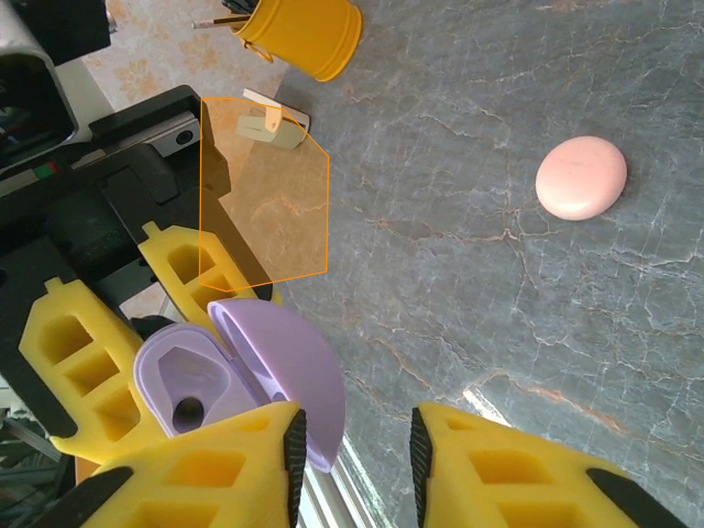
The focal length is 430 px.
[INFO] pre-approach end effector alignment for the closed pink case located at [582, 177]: 0.128m to the right / 0.009m up
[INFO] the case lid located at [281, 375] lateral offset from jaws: 0.017m to the left
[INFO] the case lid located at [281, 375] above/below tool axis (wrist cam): 0.010m up
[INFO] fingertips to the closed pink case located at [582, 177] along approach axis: 0.171m
